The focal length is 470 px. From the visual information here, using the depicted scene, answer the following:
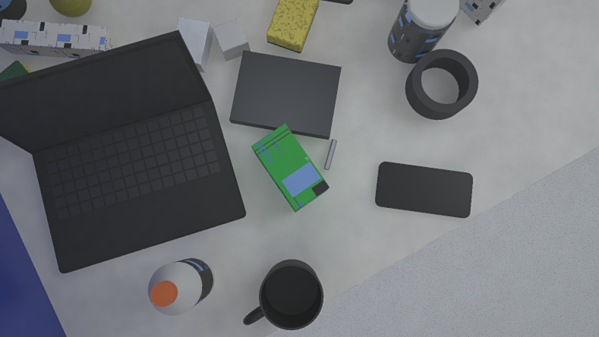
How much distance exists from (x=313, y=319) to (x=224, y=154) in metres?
0.291

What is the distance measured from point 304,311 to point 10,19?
0.684 meters

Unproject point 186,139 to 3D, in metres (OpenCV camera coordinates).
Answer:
(-0.183, -0.047, 0.752)

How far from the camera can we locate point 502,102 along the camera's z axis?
0.779 metres

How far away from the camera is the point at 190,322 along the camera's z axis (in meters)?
0.727

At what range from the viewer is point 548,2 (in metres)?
0.803

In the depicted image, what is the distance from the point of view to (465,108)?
77.7cm

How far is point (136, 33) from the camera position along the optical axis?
788mm

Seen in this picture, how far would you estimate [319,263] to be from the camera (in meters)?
0.741

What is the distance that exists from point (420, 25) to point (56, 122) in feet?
1.788

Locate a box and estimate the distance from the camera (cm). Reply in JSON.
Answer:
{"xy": [290, 168], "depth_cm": 68.7}

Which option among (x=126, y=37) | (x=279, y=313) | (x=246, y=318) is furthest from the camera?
(x=126, y=37)

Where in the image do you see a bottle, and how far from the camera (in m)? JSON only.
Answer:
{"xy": [181, 285], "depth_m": 0.592}

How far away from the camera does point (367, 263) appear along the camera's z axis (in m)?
0.741

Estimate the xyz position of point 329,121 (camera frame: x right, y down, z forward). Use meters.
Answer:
(0.049, -0.076, 0.748)

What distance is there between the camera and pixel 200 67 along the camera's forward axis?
2.474 ft

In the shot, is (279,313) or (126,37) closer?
(279,313)

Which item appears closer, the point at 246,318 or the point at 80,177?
the point at 246,318

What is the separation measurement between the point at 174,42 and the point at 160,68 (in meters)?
0.057
